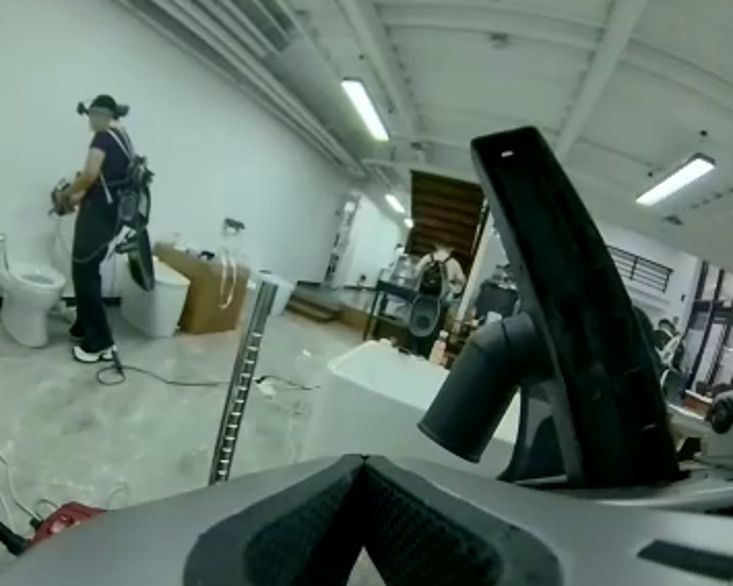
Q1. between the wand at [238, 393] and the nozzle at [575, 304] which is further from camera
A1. The wand

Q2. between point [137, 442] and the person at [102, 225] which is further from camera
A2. The person at [102, 225]

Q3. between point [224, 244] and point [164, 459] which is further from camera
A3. Point [224, 244]

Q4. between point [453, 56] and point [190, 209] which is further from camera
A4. Point [190, 209]

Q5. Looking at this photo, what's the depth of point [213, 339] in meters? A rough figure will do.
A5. 2.5 m

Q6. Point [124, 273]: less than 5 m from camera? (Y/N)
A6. Y

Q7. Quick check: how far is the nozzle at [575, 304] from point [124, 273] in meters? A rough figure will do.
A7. 3.0 m

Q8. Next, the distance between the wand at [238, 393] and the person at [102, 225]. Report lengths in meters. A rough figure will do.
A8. 1.8 m

